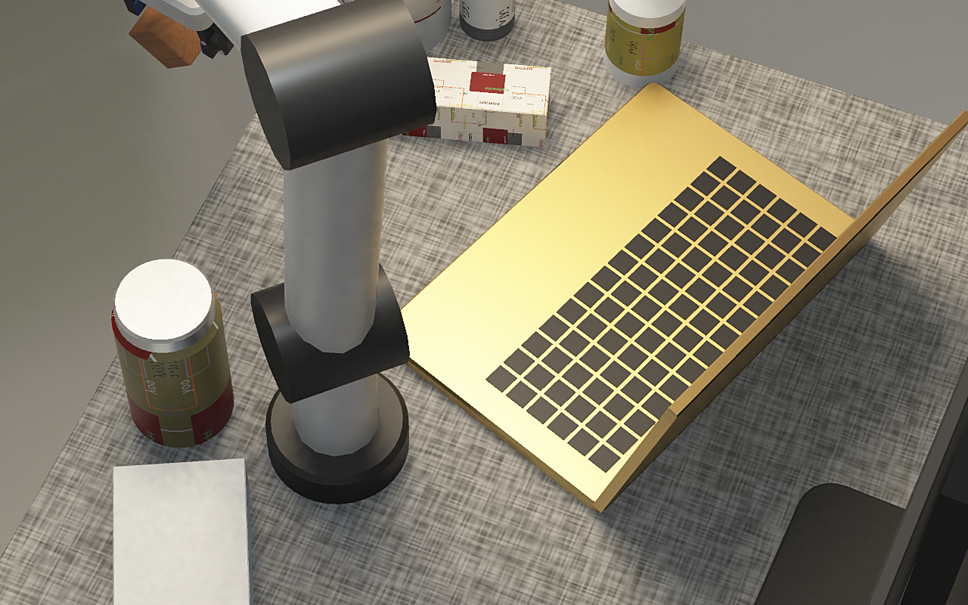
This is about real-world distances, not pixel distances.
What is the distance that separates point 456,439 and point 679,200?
25.5 centimetres

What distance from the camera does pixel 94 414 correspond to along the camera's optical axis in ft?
5.524

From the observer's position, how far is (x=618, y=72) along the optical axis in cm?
184.2

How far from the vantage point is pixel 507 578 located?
1.619m

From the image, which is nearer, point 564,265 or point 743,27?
point 564,265

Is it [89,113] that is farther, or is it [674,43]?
[89,113]

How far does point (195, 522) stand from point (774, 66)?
1.433 m

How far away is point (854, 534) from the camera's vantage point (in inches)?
64.14

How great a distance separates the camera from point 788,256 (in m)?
1.749

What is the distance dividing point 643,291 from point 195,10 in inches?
14.81

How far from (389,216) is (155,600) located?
367 millimetres

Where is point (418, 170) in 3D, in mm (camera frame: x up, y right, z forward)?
(99, -49, 1801)

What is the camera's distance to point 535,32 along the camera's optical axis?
187.4 cm

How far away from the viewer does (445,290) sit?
68.09 inches

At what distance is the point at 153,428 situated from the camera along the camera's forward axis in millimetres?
1647

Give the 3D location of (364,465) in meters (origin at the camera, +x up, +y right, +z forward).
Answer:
(-0.110, -0.081, 1.624)

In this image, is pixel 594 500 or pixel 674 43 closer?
pixel 594 500

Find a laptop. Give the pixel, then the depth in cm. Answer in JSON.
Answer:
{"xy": [633, 290], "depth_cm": 173.0}
